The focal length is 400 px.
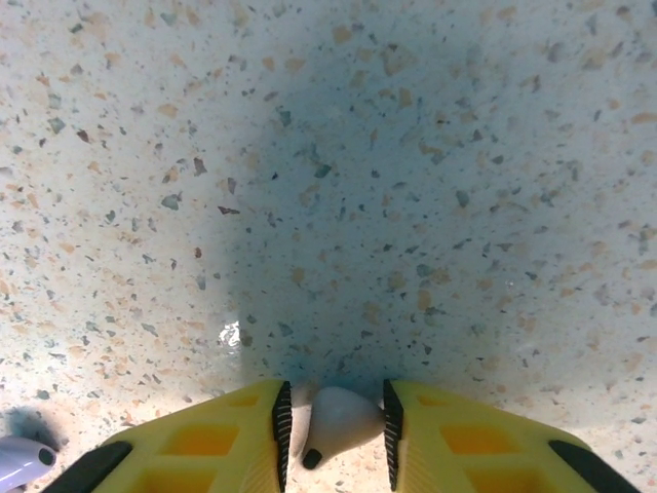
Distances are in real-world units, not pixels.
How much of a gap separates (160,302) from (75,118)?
4.1cm

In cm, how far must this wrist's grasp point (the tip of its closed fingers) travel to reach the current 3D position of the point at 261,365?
1.9

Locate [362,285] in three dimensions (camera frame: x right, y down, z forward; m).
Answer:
(0.007, 0.007, 0.083)

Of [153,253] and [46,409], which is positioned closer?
[153,253]

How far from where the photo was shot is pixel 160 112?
0.247 feet

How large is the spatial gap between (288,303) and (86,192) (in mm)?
48

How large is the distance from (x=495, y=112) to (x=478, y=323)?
0.134 feet

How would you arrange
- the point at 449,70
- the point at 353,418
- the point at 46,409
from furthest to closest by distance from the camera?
the point at 46,409 > the point at 353,418 > the point at 449,70

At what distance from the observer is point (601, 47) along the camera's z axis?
0.062 metres

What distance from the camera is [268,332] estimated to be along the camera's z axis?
0.090 meters

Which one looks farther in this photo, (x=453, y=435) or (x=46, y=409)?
(x=46, y=409)

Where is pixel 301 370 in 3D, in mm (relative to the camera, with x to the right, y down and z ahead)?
(-7, 27, 92)

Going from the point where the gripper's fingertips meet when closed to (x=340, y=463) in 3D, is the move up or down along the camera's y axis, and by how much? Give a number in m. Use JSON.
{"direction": "down", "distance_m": 0.019}

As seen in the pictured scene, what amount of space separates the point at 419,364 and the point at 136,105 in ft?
0.255

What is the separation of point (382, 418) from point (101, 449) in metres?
0.056

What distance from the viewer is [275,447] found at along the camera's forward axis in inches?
3.00

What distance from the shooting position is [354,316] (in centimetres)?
8.6

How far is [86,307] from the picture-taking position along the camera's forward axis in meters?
0.094

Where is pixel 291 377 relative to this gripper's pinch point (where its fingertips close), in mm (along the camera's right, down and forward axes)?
(-10, -5, 1)

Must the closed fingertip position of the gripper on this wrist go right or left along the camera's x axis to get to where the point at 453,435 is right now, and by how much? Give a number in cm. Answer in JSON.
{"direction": "right", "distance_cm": 2.0}

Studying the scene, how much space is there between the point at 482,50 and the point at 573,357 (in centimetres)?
6.3

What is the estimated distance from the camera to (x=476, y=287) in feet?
0.260

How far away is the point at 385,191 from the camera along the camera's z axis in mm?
75

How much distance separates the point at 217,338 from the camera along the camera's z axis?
92 millimetres

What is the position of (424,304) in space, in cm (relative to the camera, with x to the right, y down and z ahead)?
(1.9, 1.1, 8.2)

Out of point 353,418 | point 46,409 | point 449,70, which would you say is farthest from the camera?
point 46,409
